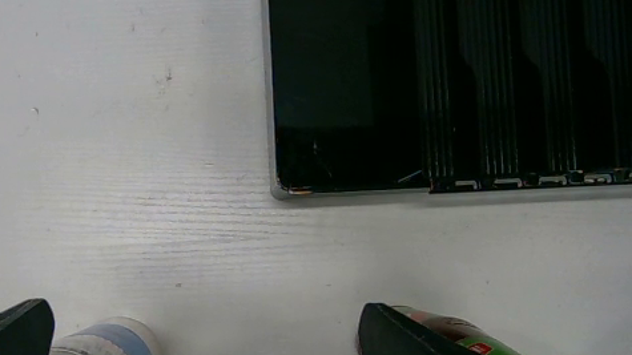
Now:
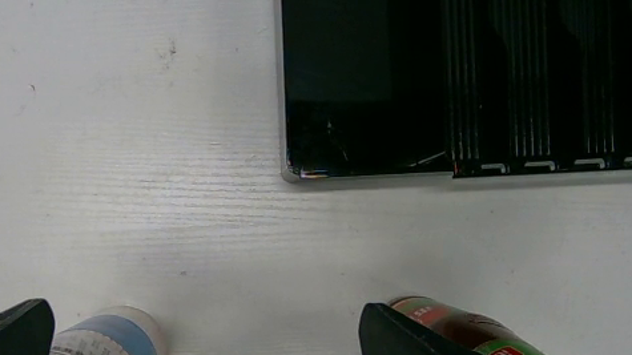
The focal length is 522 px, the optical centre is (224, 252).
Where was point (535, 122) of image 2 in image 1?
[504, 144]
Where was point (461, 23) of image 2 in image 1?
[434, 53]
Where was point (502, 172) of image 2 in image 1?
[474, 188]
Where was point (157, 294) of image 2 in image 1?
[153, 305]
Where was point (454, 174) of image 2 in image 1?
[430, 190]
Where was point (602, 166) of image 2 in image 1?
[564, 183]
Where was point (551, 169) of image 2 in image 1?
[518, 186]
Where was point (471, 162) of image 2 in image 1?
[446, 179]
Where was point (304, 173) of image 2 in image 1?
[291, 189]
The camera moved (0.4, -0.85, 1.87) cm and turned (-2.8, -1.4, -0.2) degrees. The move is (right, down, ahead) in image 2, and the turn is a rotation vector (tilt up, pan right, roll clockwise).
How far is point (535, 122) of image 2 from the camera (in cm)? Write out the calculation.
Same point in image 1: (504, 144)
Lens distortion: small
Corrected for the turn = (504, 144) rotated by (2.8, 1.4, 0.2) degrees = (524, 116)
Shift in x = 524 - 535 = -11 px
Pixels from centre = 524 - 224 = 300 px
Depth = (focal length * move right - pixels from centre * move ahead) / shift = (522 * 0.4 - 300 * 1.87) / (-11) = (208.8 - 561) / (-11) = -352.2 / (-11) = 32.0 cm
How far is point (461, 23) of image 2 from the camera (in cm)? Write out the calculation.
Same point in image 1: (434, 53)
Lens distortion: small
Corrected for the turn = (434, 53) rotated by (2.8, 1.4, 0.2) degrees = (454, 22)
Shift in x = 454 - 461 = -7 px, too small to triangulate
Depth by eye ~ 31.2 cm
